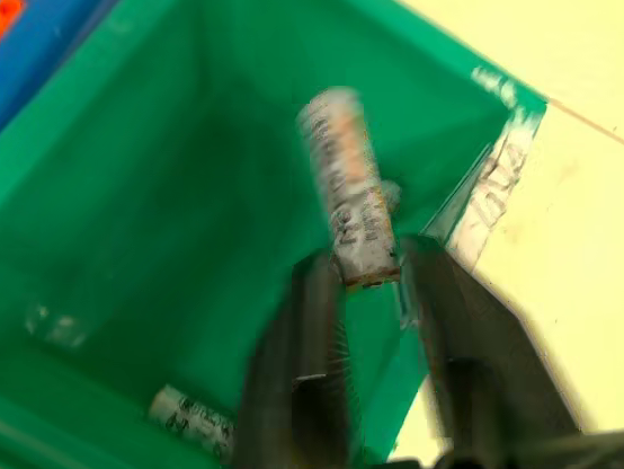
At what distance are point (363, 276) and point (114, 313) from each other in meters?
0.115

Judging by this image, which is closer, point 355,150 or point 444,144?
point 355,150

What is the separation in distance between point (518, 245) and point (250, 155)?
146 mm

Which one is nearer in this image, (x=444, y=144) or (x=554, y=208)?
(x=444, y=144)

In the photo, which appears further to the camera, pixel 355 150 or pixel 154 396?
pixel 154 396

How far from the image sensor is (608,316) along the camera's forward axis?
0.790 ft

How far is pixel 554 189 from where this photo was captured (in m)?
0.246

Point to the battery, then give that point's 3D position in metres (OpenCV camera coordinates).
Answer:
[348,192], at (0.009, -0.010, 0.104)

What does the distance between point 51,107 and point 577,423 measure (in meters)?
0.119

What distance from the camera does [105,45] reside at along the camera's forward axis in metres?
0.110

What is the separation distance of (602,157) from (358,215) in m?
0.234

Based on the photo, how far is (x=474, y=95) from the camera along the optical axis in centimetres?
14.4

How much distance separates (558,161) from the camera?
0.251 m

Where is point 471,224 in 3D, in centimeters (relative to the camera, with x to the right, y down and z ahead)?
(4.9, -0.3, 13.5)

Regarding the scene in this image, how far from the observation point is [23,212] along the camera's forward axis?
10.7cm

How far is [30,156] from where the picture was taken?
0.331ft

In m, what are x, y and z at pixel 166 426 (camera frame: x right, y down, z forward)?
(-0.049, 0.065, 0.151)

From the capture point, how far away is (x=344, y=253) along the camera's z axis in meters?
0.101
